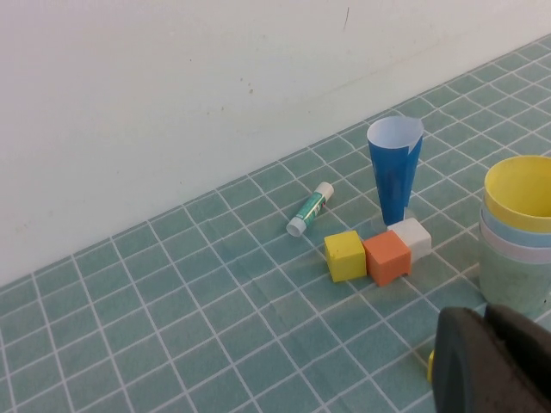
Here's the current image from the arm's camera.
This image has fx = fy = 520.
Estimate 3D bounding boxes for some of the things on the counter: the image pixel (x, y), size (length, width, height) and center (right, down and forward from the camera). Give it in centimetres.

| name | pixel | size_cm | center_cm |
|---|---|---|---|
| orange block | [387, 258] | [4.0, 3.5, 3.8] | [11.0, 5.7, 52.7] |
| white block | [412, 234] | [3.3, 3.0, 3.2] | [14.1, 3.8, 54.8] |
| green and white tube | [296, 226] | [8.4, 1.9, 1.9] | [4.4, 0.4, 61.9] |

